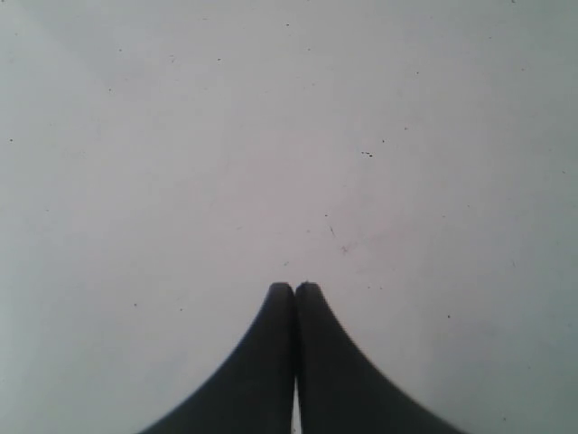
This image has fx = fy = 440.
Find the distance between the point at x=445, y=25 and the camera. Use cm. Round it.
41
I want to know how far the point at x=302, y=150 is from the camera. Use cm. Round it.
34
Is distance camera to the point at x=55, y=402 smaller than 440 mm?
yes
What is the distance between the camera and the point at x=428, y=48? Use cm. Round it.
39
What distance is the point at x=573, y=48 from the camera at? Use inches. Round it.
14
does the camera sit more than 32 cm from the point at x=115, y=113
yes
